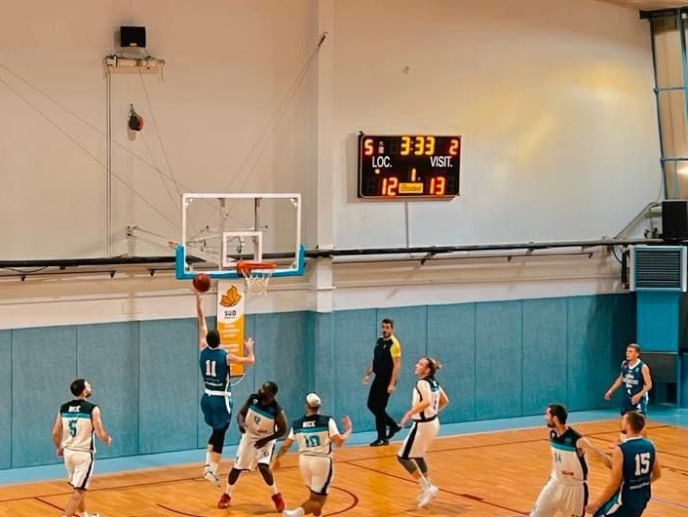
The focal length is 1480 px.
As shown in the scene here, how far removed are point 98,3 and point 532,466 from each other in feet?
31.2

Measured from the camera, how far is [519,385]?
89.7ft

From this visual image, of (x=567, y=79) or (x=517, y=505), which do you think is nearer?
(x=517, y=505)

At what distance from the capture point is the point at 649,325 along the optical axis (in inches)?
1126

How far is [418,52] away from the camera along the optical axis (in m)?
25.5

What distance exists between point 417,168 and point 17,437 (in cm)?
833

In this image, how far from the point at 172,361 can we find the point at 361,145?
4822 millimetres

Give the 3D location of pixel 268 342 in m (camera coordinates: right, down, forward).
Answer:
(-1.23, 1.37, 24.04)

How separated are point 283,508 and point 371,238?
7853mm

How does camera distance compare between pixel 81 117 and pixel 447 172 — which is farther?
pixel 447 172

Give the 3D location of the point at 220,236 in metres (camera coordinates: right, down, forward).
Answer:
(-1.93, -0.34, 23.03)

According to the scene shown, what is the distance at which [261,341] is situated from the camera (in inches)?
943

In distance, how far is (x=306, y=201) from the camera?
24144mm

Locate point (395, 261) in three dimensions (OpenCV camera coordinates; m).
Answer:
(0.86, 0.06, 25.32)

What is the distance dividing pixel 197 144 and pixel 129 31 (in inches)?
84.5

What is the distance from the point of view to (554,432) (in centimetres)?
1545

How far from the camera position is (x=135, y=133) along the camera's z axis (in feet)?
72.9

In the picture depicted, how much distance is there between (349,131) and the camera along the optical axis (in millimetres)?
24659

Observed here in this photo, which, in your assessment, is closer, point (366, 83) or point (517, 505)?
point (517, 505)

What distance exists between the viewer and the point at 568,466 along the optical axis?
1554cm

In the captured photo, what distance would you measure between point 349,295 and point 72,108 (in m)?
5.93

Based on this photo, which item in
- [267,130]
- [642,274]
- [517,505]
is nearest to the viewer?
[517,505]

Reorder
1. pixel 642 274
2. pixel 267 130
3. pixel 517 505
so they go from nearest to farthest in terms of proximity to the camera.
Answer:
1. pixel 517 505
2. pixel 267 130
3. pixel 642 274
